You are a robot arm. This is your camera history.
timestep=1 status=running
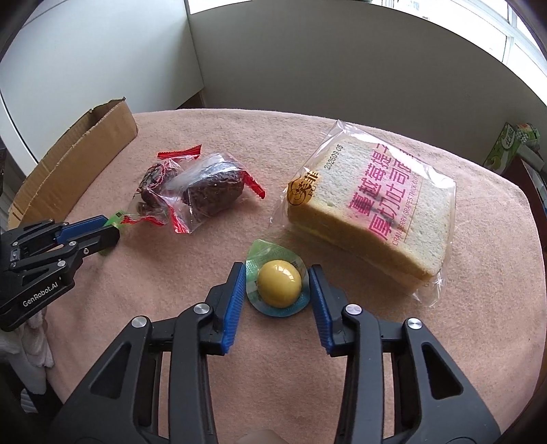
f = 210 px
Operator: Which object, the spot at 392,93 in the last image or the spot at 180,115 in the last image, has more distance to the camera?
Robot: the spot at 392,93 in the last image
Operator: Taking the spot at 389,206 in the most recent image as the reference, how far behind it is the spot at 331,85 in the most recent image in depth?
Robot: It's 16.3 inches deeper.
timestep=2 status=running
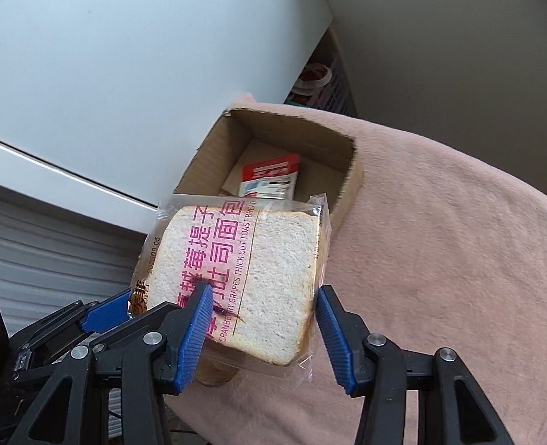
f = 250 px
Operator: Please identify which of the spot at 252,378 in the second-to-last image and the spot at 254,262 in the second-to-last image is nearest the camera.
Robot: Going with the spot at 252,378 in the second-to-last image.
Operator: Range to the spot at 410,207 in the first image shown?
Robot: Estimated at 4.1 inches.
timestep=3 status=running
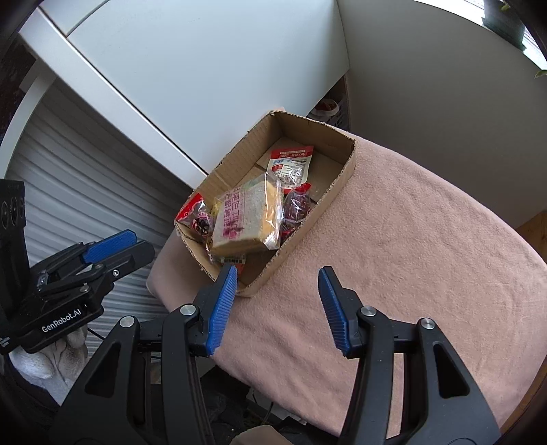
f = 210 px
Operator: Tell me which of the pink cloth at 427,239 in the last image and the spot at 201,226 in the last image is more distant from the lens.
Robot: The spot at 201,226 in the last image is further.
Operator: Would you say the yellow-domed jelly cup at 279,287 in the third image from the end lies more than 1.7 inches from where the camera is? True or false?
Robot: True.
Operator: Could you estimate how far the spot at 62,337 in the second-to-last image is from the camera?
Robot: Its depth is about 3.8 inches.
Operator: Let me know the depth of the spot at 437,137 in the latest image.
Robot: It's roughly 21.6 inches from the lens.
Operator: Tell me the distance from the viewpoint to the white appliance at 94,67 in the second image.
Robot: 7.3 inches, roughly.
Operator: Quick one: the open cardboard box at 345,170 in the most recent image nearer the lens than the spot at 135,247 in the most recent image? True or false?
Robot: False.
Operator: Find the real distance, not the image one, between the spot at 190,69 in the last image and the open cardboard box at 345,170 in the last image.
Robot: Roughly 11.1 inches in a straight line.
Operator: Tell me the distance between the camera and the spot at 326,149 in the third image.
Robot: Close to 12.3 inches.
